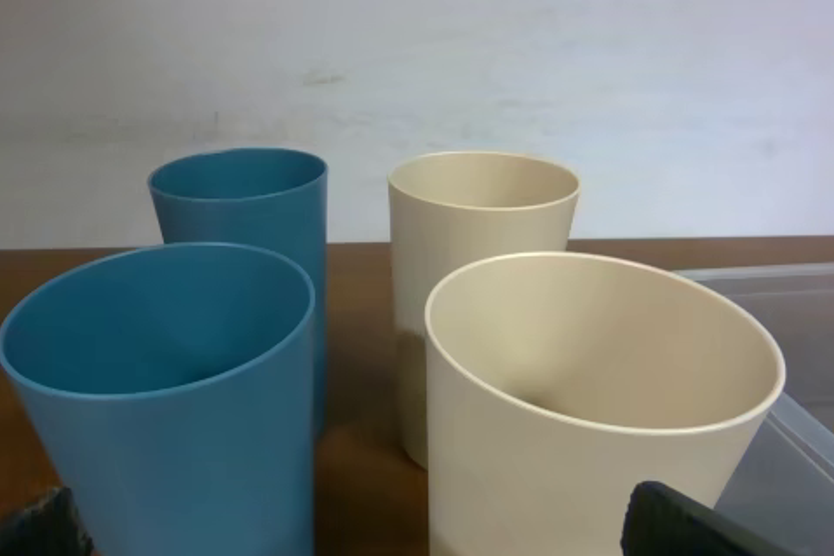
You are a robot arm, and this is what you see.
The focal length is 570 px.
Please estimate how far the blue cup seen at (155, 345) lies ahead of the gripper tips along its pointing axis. In the pointing direction, the distance still to close between the jaws and the blue cup seen at (155, 345) is 111mm.
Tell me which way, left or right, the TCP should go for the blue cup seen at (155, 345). The side of the gripper that the blue cup seen at (155, 345) is on is the left.
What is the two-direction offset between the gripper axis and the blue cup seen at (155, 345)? To line the gripper up with the blue cup seen at (155, 345) in its own frame, it should move 75mm to the left and 30mm down.
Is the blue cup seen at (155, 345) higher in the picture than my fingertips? Yes.
